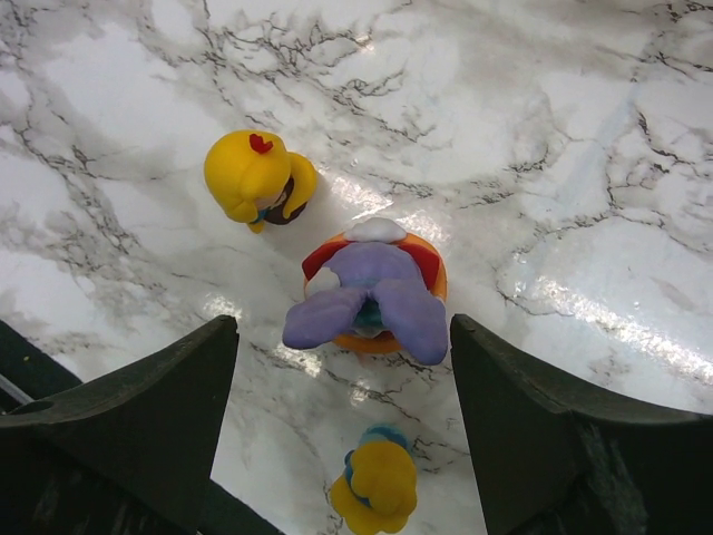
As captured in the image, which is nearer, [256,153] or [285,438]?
[256,153]

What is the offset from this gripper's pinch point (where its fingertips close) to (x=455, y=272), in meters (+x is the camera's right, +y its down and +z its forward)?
(0.049, -0.018, 0.049)

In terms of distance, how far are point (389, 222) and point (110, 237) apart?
162 mm

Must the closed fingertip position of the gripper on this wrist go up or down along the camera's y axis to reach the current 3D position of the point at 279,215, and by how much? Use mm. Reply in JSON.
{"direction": "up", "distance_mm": 45}

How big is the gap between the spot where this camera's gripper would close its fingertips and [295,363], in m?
0.069

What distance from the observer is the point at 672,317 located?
0.594ft

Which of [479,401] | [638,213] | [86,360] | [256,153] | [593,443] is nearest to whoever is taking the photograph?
[593,443]

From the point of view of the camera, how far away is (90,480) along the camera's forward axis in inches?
2.73

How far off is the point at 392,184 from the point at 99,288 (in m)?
0.164

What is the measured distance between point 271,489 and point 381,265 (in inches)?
5.47

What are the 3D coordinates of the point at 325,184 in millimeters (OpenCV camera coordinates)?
(-16, -41, 212)

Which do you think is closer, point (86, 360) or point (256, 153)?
point (256, 153)

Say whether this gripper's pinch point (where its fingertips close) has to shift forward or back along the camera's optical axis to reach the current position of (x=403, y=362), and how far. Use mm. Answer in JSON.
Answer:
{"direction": "forward", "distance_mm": 50}

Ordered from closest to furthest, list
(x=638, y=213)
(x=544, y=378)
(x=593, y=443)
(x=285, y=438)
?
(x=593, y=443) → (x=544, y=378) → (x=638, y=213) → (x=285, y=438)

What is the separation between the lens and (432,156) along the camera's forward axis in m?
0.204

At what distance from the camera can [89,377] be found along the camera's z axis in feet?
0.749

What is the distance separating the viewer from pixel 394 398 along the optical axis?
199mm

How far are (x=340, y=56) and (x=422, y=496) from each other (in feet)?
0.694

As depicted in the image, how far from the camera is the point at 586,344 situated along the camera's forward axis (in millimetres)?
186

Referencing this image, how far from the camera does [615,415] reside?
0.217ft

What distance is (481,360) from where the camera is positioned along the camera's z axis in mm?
111

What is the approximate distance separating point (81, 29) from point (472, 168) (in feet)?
0.764

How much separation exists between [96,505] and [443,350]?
0.071m

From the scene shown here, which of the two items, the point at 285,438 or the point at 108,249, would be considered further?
the point at 108,249

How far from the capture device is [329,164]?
0.213 metres

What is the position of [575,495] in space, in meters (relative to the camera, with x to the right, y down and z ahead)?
(0.032, 0.034, 0.065)

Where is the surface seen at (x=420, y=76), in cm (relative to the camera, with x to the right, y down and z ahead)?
(2.9, -9.2, 20.8)
